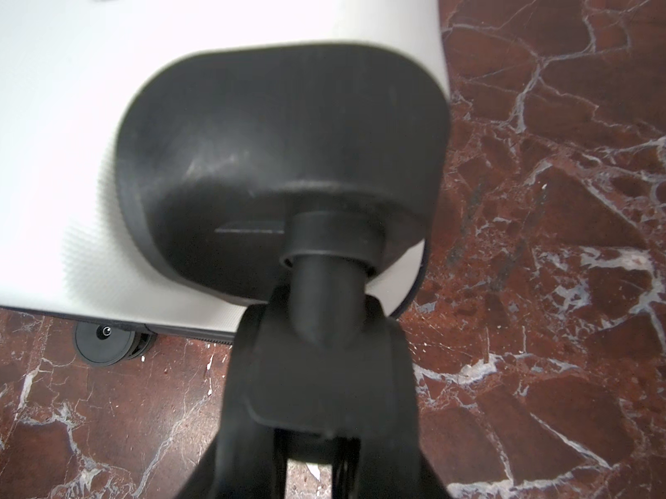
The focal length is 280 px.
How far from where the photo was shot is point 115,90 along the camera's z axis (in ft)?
0.204

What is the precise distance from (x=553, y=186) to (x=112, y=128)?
335mm

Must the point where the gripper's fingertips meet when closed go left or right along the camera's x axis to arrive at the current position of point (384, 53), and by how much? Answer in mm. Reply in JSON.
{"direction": "right", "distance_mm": 19}

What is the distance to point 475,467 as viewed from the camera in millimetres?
234

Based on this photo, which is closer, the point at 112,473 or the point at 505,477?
the point at 505,477

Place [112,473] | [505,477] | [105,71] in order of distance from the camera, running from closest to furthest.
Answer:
[105,71]
[505,477]
[112,473]

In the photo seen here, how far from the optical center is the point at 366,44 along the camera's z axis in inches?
2.10

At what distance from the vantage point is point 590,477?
0.228 m

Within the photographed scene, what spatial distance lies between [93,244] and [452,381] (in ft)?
0.871

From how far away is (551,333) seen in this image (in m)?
0.252

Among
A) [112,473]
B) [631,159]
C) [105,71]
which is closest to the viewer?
[105,71]

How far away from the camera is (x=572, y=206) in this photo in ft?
0.899

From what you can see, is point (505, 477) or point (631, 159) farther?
point (631, 159)

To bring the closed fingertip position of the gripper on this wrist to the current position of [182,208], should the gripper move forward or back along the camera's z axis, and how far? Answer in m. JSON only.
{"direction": "back", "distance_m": 0.037}

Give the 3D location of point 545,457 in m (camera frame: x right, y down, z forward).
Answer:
(0.163, 0.151, 0.233)

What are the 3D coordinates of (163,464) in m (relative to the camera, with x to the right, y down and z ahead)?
(-0.160, 0.190, 0.250)

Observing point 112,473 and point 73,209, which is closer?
point 73,209

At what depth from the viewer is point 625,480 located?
0.743ft

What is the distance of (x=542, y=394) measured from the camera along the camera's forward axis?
242 millimetres

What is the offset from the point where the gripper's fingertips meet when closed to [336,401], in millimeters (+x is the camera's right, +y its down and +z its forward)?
(10, -27, -45)

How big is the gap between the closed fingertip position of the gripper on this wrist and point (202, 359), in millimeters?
219

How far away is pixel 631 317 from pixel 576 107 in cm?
18.5

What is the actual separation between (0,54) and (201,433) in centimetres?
28.3

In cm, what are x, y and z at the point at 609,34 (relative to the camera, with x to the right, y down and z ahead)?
(27.2, -20.0, 30.8)

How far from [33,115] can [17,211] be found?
0.024 metres

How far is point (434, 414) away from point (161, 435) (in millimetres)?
253

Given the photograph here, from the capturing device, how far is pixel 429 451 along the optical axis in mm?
238
